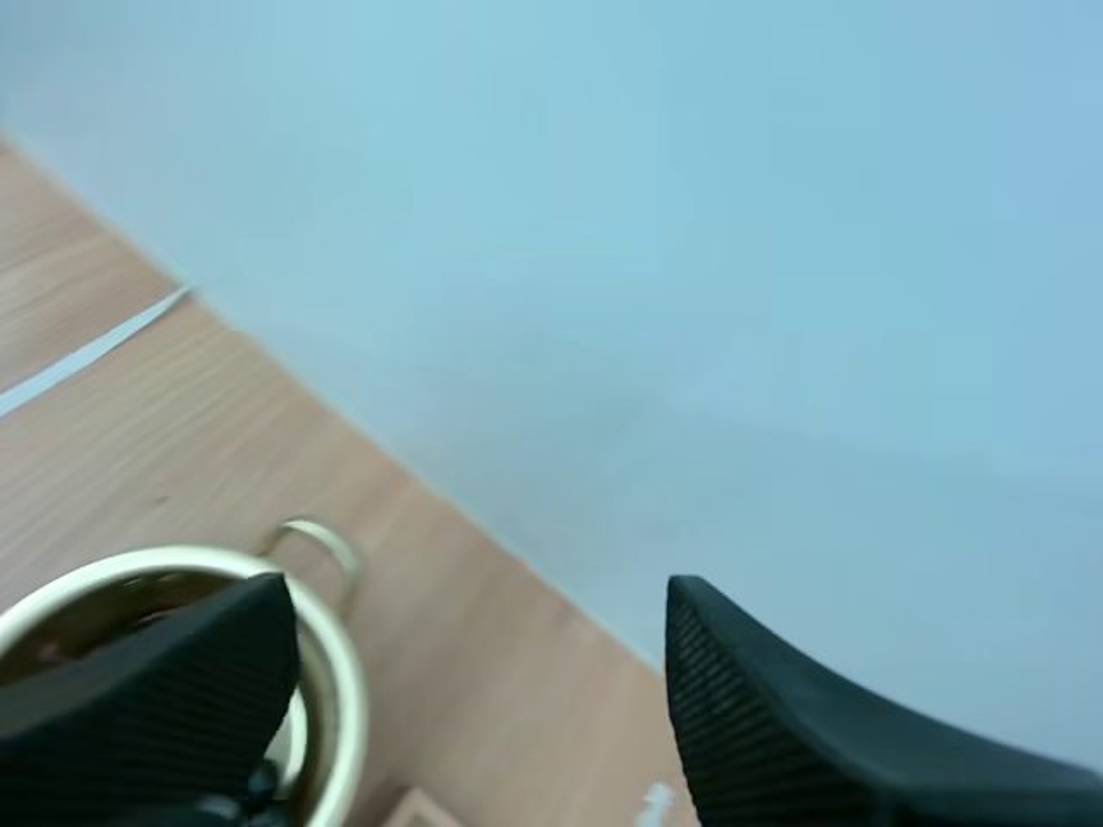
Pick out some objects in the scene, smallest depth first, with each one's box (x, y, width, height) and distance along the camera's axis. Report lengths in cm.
1. white plastic piece: [265, 689, 43, 107], 29.7 cm
2. beige metal pot: [0, 519, 369, 308], 29.9 cm
3. white plastic piece: [0, 288, 190, 129], 40.3 cm

